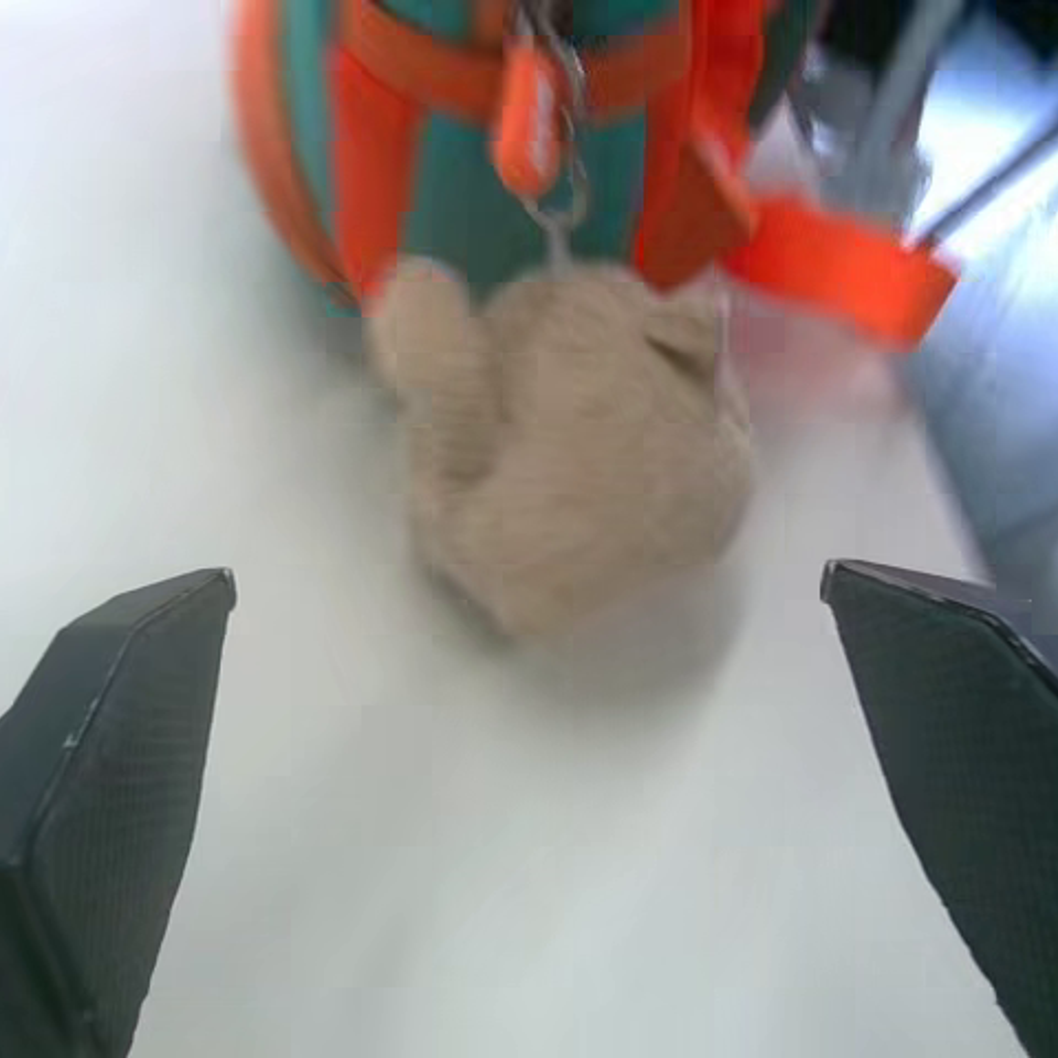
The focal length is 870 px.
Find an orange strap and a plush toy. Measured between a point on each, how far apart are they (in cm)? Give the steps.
Orange strap: at (428, 56), depth ≈ 15.6 cm
Plush toy: at (576, 406), depth ≈ 16.8 cm
Offset in the image plane ≈ 6.8 cm
Depth offset = 16.8 - 15.6 = 1.2 cm
Distance = √(offset in the image plane² + depth offset²) = √(6.8² + 1.2²) = 6.9 cm
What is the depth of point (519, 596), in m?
0.18
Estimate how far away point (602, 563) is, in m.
0.17
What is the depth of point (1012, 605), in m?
0.08
